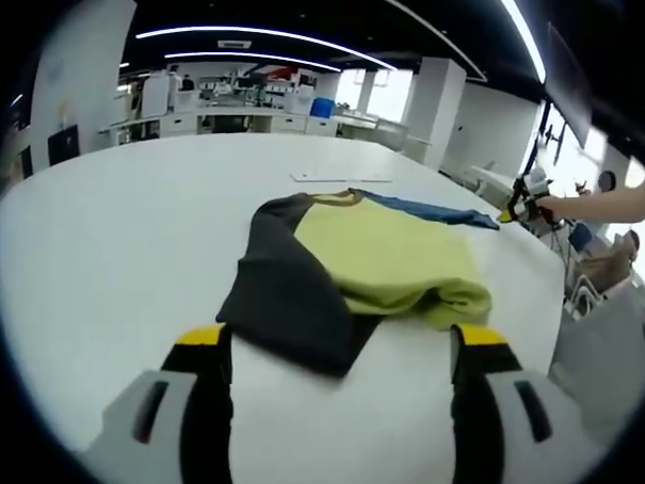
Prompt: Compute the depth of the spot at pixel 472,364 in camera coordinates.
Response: 63 mm.

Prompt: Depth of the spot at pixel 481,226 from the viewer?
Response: 490 mm.

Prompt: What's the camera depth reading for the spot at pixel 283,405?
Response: 134 mm.

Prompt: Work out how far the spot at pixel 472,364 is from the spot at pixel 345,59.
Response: 7530 mm.

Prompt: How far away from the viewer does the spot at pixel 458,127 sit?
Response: 4176 mm.

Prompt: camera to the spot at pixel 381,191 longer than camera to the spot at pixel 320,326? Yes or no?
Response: Yes.

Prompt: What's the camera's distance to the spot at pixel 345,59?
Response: 5108 mm.

